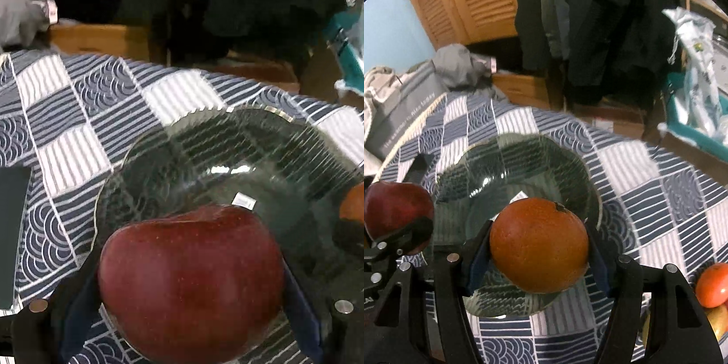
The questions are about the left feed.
which farther the dark red apple seen at column 192, row 284 vs the point at column 1, row 183: the point at column 1, row 183
closer to camera (the point at column 94, row 358 vs the point at column 24, row 200): the point at column 94, row 358
line length the dark red apple seen at column 192, row 284 to the point at column 1, row 183: 27.6cm
the point at column 42, row 45 range from camera: 65.6cm
the point at column 56, row 253 camera range: 23.0cm
deeper object, the point at column 91, row 210 vs the point at column 91, row 283: the point at column 91, row 210
